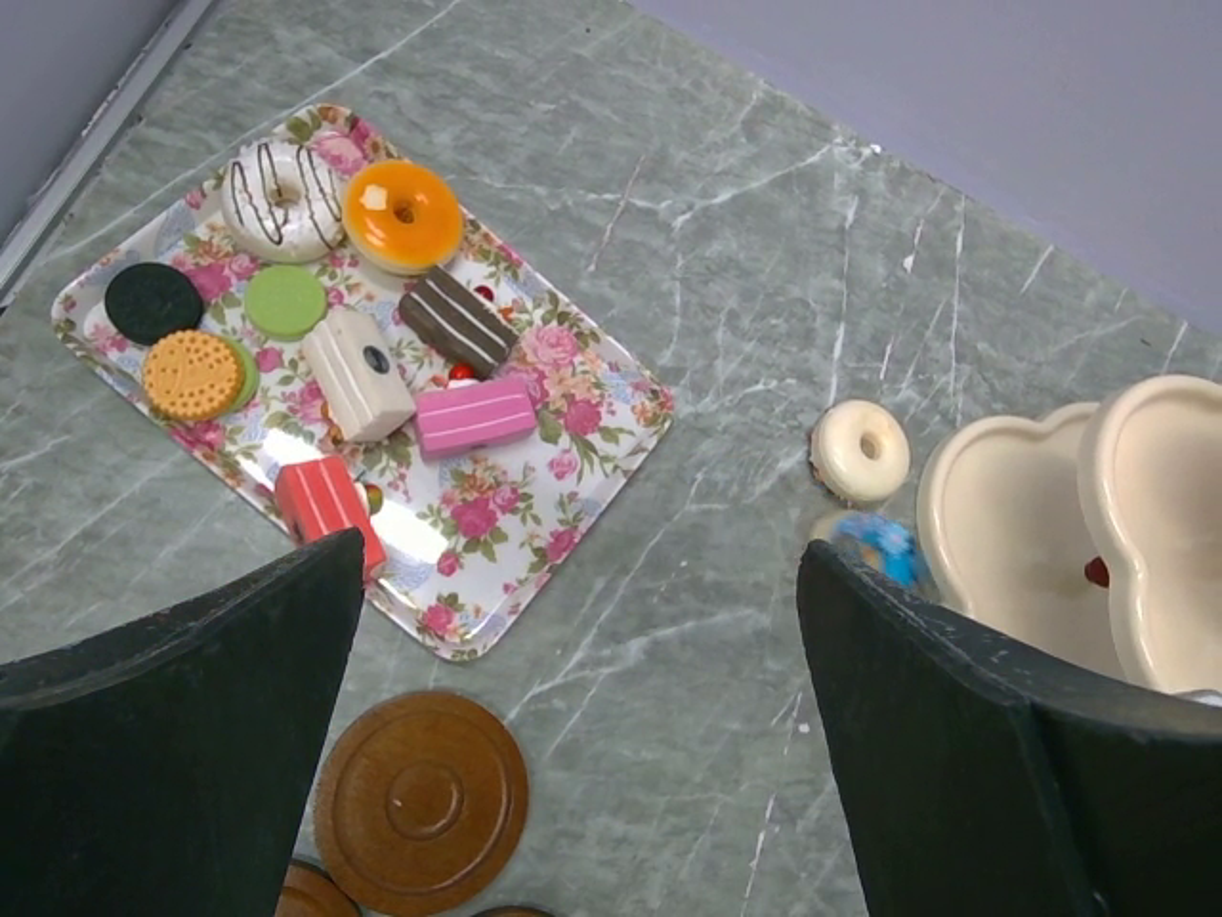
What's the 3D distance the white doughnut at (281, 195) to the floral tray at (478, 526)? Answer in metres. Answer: 0.217 m.
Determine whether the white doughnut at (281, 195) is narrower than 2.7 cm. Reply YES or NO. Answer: NO.
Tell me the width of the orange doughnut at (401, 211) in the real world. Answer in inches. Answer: 2.6 in.
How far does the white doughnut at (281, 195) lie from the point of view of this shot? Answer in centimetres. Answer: 41.7 cm.
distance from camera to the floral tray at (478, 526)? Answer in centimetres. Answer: 43.5 cm.
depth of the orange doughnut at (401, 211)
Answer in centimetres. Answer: 44.4 cm.
